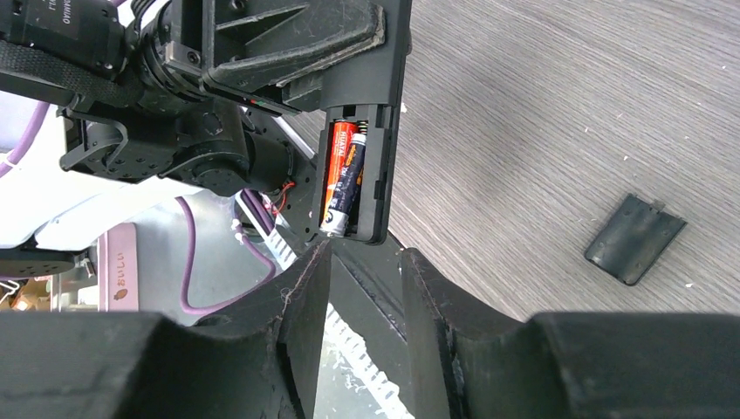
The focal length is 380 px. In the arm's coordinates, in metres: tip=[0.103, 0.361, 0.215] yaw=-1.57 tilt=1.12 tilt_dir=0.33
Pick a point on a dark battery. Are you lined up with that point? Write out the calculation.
Dark battery: at (350, 181)
Spot straight below the gripper: (503, 259)
Offset right in the image ≈ -0.005 m
Offset up in the image ≈ 0.028 m
Image right, in the arm's axes = (cos(yaw), sin(yaw)) = (cos(-1.57), sin(-1.57)) = (0.001, -1.000)
Image up, in the arm's axes = (-sin(yaw), cos(yaw)) = (1.000, 0.001)
Move = offset right · image right + offset up · image up = -0.005 · (0.001, -1.000) + 0.028 · (1.000, 0.001) = (0.028, 0.005) m
Goal = tip + move = (0.103, 0.361) + (0.028, 0.005) = (0.131, 0.366) m
Length of the move = √(0.028² + 0.005²) = 0.028 m
Lined up (within 0.02 m)? 0.028 ≥ 0.02, so no
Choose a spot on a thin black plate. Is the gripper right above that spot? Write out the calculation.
Thin black plate: at (640, 230)
Spot straight below the gripper: (503, 259)
Offset right in the image ≈ 0.097 m
Offset up in the image ≈ 0.020 m
Image right, in the arm's axes = (cos(yaw), sin(yaw)) = (cos(-1.57), sin(-1.57)) = (0.001, -1.000)
Image up, in the arm's axes = (-sin(yaw), cos(yaw)) = (1.000, 0.001)
Move = offset right · image right + offset up · image up = 0.097 · (0.001, -1.000) + 0.020 · (1.000, 0.001) = (0.020, -0.097) m
Goal = tip + move = (0.103, 0.361) + (0.020, -0.097) = (0.123, 0.264) m
Length of the move = √(0.020² + (-0.097)²) = 0.099 m
Lined up (within 0.02 m)? 0.099 ≥ 0.02, so no
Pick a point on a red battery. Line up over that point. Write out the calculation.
Red battery: at (346, 128)
Spot straight below the gripper: (503, 259)
Offset right in the image ≈ -0.008 m
Offset up in the image ≈ 0.052 m
Image right, in the arm's axes = (cos(yaw), sin(yaw)) = (cos(-1.57), sin(-1.57)) = (0.001, -1.000)
Image up, in the arm's axes = (-sin(yaw), cos(yaw)) = (1.000, 0.001)
Move = offset right · image right + offset up · image up = -0.008 · (0.001, -1.000) + 0.052 · (1.000, 0.001) = (0.052, 0.008) m
Goal = tip + move = (0.103, 0.361) + (0.052, 0.008) = (0.155, 0.369) m
Length of the move = √(0.052² + 0.008²) = 0.053 m
Lined up before the move (within 0.02 m)? 0.053 ≥ 0.02, so no
